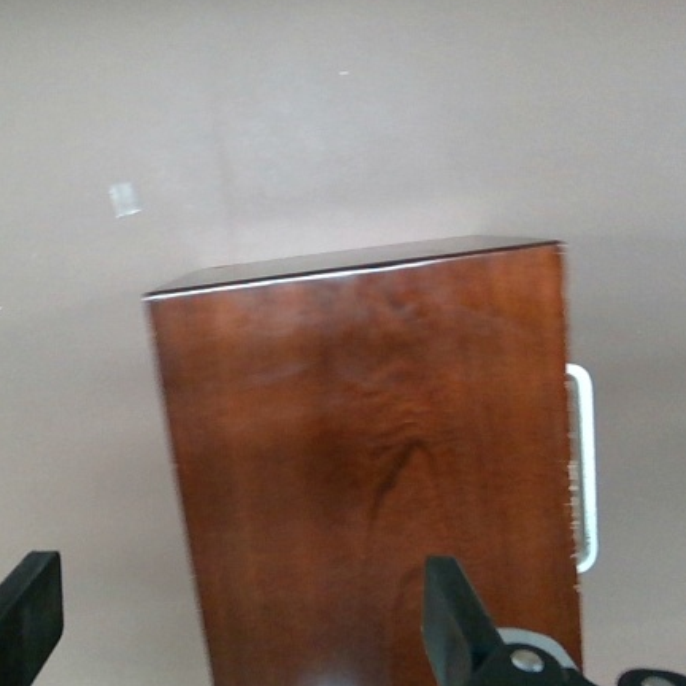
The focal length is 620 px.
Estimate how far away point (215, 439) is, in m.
0.393
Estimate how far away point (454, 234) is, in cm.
57.3
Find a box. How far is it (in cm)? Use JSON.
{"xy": [381, 474], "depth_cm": 39.4}
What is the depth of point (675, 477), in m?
0.608
